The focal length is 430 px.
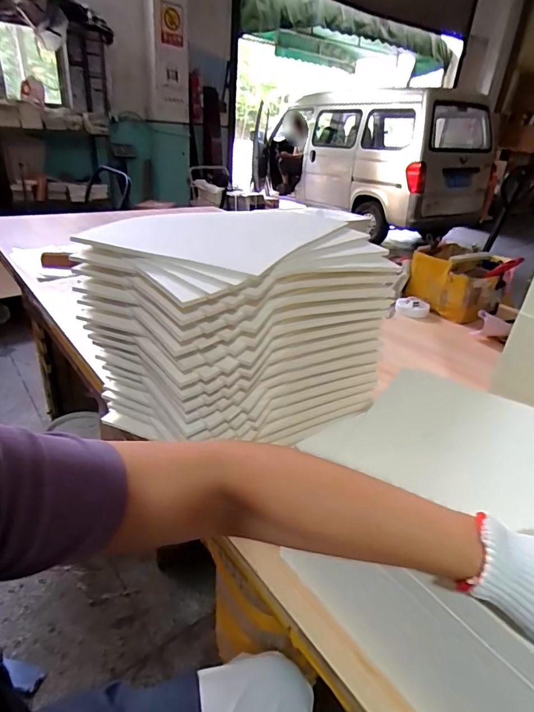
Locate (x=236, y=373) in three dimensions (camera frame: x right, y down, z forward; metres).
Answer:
(-0.037, 0.021, 0.522)

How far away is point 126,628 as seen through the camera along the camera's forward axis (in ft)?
4.267

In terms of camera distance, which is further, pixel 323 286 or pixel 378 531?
pixel 323 286

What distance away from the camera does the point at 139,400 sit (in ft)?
2.208

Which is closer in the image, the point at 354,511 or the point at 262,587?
the point at 354,511

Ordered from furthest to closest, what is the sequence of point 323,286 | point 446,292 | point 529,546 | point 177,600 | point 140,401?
1. point 177,600
2. point 446,292
3. point 140,401
4. point 323,286
5. point 529,546

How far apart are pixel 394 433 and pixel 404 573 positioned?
0.240m

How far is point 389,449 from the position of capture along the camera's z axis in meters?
0.570

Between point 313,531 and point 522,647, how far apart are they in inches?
6.04

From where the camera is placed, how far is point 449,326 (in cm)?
122.8

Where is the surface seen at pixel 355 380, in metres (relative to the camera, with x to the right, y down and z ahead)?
(0.151, 0.043, 0.736)

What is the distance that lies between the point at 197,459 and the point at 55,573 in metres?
1.418

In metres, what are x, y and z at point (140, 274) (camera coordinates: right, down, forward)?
(-0.150, -0.096, 0.512)

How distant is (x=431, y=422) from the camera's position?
1.854 feet

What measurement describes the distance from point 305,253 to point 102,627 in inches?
52.01

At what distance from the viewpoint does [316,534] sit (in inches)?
12.36

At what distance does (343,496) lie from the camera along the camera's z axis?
318 mm

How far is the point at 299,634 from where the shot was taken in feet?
1.510

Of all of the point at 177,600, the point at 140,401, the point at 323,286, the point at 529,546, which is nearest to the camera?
the point at 529,546

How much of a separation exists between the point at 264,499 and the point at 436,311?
110.5 centimetres

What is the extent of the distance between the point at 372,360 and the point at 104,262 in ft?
1.482

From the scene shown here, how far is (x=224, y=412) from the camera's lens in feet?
1.827
